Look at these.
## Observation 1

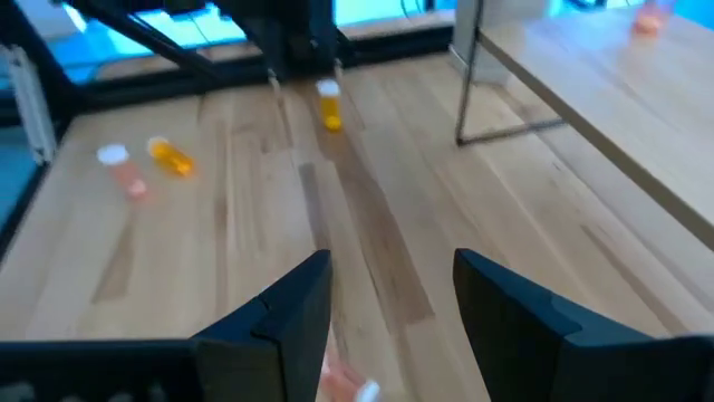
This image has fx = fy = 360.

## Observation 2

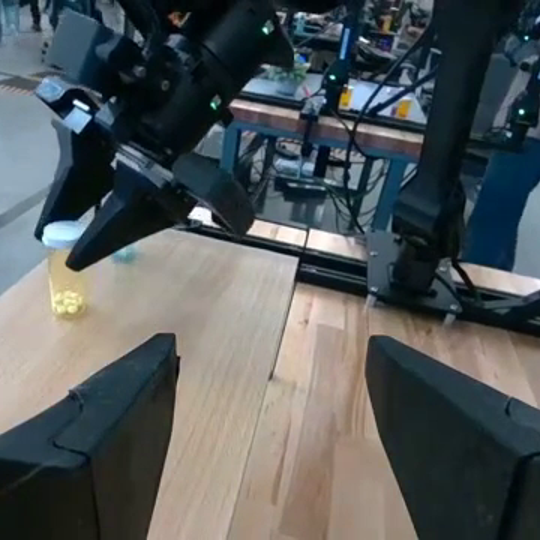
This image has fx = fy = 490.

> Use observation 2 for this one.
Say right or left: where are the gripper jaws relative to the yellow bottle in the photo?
right
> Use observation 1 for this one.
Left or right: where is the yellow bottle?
left
